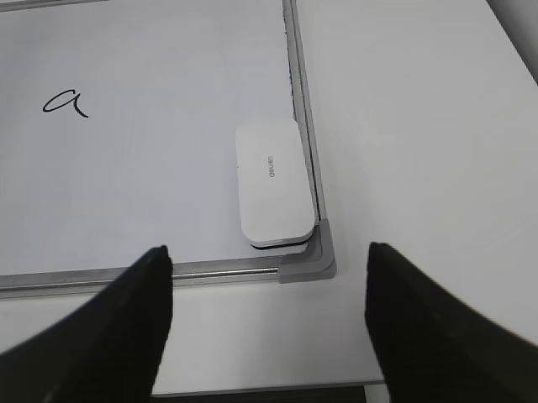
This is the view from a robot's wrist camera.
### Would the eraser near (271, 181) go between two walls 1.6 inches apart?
No.

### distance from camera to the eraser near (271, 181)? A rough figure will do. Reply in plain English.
Along the camera's viewing axis, the eraser near (271, 181) is 14 inches out.

